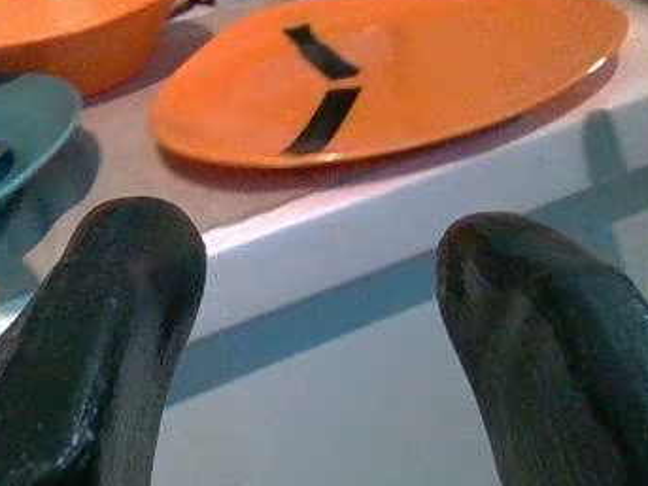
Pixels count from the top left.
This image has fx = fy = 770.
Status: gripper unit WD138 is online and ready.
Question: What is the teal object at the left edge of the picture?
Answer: It looks like a round teal dish, only partly in view.

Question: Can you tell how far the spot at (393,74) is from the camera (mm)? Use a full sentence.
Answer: Looking through the camera, the spot at (393,74) is about 387 mm away.

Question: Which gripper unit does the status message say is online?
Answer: Unit WD138

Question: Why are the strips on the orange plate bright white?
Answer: The strips on the orange plate are actually black, not white.

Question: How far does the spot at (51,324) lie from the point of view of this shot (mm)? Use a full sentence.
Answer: Relative to the camera, the spot at (51,324) sits at a depth of 70 mm.

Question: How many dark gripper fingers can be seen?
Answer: Two fingers

